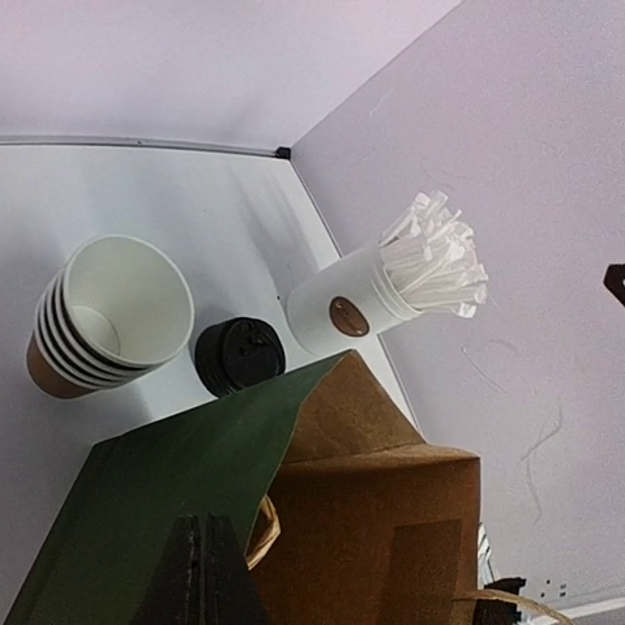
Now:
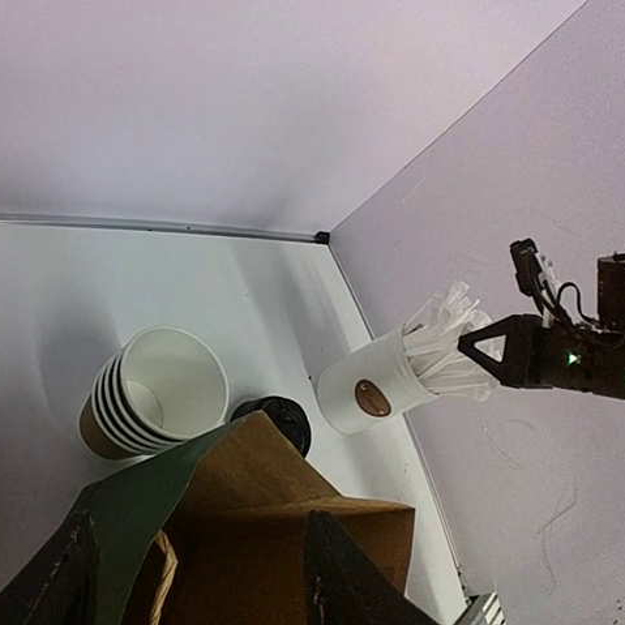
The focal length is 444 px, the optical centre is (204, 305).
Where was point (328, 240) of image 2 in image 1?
[289, 155]
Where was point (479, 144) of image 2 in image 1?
[451, 54]
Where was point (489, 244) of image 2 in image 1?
[463, 157]
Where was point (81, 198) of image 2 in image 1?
[19, 114]
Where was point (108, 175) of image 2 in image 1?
[49, 86]
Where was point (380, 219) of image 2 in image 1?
[345, 133]
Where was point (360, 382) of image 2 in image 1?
[335, 300]
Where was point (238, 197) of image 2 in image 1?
[192, 108]
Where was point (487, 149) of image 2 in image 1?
[460, 60]
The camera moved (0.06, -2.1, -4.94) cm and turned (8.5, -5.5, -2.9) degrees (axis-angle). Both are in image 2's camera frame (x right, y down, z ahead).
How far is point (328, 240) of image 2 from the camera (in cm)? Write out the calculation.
Match in image 1: (289, 155)
Lens distortion: too large to triangulate
Estimated depth ≈ 83.1 cm
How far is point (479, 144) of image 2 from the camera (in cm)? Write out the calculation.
Match in image 1: (451, 54)
Lens distortion: too large to triangulate
Estimated depth ≈ 57.8 cm
